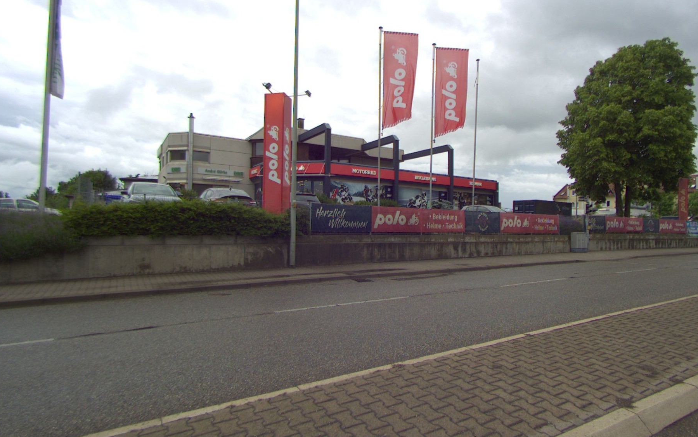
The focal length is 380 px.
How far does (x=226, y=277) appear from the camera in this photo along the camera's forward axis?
451 inches

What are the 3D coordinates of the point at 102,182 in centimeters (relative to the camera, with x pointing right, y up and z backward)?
(-4809, 670, -7495)

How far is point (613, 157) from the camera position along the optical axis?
110ft

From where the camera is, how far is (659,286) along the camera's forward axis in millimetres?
8929

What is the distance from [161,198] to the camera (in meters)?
11.0

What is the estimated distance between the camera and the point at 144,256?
409 inches

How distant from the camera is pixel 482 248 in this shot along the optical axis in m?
17.5

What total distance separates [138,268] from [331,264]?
573 centimetres

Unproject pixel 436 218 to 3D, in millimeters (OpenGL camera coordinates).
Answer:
(3733, -19, -16238)

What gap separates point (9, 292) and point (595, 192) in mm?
45796

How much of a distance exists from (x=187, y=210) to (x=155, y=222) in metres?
0.89

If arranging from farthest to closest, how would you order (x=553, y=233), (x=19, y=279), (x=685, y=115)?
1. (x=685, y=115)
2. (x=553, y=233)
3. (x=19, y=279)

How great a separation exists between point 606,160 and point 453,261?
89.1 ft

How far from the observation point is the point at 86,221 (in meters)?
9.74

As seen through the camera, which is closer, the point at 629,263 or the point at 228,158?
the point at 629,263

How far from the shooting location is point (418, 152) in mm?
43073

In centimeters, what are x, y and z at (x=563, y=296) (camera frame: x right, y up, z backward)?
(436, -151, -774)

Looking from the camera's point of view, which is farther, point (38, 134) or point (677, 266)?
point (677, 266)

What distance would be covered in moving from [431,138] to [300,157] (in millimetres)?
21843

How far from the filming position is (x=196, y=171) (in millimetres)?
33713

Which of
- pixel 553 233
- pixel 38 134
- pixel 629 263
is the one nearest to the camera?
pixel 38 134

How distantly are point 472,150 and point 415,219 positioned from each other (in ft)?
17.7

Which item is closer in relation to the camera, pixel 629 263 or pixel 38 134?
pixel 38 134
